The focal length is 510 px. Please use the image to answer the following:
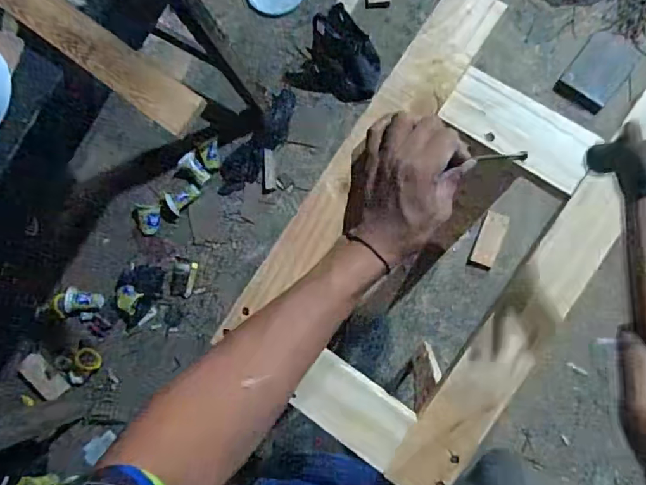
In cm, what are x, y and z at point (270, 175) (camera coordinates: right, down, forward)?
(-15.2, -19.8, 149.5)

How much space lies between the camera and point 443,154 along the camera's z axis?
0.42 meters

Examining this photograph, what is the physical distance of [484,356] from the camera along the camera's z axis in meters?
0.45

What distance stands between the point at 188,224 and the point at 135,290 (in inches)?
10.12

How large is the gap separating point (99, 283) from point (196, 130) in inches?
21.89

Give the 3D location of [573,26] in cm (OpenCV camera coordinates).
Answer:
(71.3, -61.3, 141.7)

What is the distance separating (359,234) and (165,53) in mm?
1432

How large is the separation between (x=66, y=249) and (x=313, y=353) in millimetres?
1422

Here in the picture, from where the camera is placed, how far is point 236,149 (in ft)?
4.93

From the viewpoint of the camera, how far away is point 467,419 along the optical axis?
448 millimetres

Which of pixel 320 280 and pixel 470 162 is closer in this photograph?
pixel 320 280

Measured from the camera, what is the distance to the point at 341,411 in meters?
0.47

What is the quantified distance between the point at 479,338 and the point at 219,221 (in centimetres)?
117.0

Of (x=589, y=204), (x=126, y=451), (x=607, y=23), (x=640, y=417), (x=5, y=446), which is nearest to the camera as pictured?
(x=126, y=451)

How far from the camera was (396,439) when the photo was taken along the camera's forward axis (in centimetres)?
46.0

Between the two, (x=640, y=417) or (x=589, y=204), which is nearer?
(x=640, y=417)

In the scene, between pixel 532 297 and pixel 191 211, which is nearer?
pixel 532 297

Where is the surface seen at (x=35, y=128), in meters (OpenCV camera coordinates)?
(-0.778, -0.310, 1.409)

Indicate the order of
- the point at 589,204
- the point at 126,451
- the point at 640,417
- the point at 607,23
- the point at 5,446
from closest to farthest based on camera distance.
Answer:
the point at 126,451 < the point at 640,417 < the point at 589,204 < the point at 5,446 < the point at 607,23

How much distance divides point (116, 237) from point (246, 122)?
527 millimetres

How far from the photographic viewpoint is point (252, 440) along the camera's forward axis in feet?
1.22

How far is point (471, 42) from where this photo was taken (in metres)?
0.48

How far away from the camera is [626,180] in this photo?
1.163 feet
